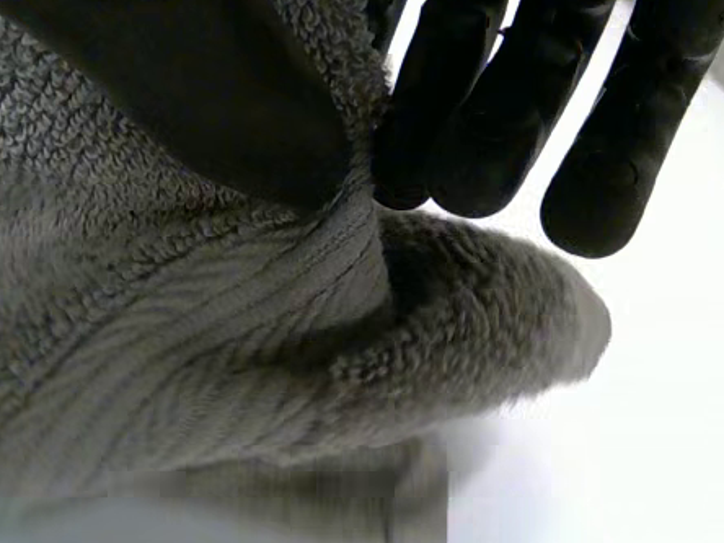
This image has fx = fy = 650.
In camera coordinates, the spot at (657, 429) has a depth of 26.1 cm.
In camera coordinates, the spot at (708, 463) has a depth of 26.2 cm.
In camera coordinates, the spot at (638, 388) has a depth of 27.1 cm.
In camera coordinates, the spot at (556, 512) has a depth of 21.5 cm.
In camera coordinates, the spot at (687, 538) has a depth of 23.3 cm.
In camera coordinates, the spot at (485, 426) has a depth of 22.3 cm.
